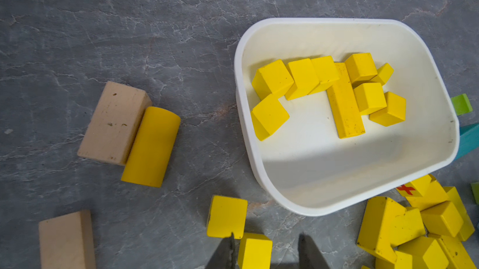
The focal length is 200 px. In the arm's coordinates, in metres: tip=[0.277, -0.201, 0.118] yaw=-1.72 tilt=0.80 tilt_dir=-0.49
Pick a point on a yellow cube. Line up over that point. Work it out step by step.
Yellow cube: at (228, 209)
Going straight down, the gripper lands at: (234, 227)
Gap right in the picture ≈ -0.005 m
Gap up in the picture ≈ 0.012 m
Picture right, in the arm's axes = (cos(yaw), sin(yaw)) = (cos(-1.72), sin(-1.72)) = (-0.149, -0.989)
Picture up, in the arm's axes = (-sin(yaw), cos(yaw)) = (0.989, -0.149)
Move = gap right × picture right + gap up × picture up = -0.005 × (-0.149, -0.989) + 0.012 × (0.989, -0.149) = (0.013, 0.003) m
Goal = tip + move = (0.277, -0.201) + (0.013, 0.003) = (0.290, -0.198) m
Length of the move = √(0.013² + 0.003²) = 0.013 m
Lined up before the move (within 0.02 m)? 0.013 < 0.02, so yes
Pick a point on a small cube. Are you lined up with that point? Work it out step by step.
Small cube: at (389, 116)
Going straight down, the gripper lands at: (234, 227)
Gap right in the picture ≈ 0.192 m
Gap up in the picture ≈ 0.112 m
Picture right, in the arm's axes = (cos(yaw), sin(yaw)) = (cos(-1.72), sin(-1.72)) = (-0.149, -0.989)
Picture up, in the arm's axes = (-sin(yaw), cos(yaw)) = (0.989, -0.149)
Move = gap right × picture right + gap up × picture up = 0.192 × (-0.149, -0.989) + 0.112 × (0.989, -0.149) = (0.082, -0.207) m
Goal = tip + move = (0.277, -0.201) + (0.082, -0.207) = (0.359, -0.408) m
Length of the move = √(0.082² + (-0.207)²) = 0.223 m
Lined up (within 0.02 m)? 0.223 ≥ 0.02, so no
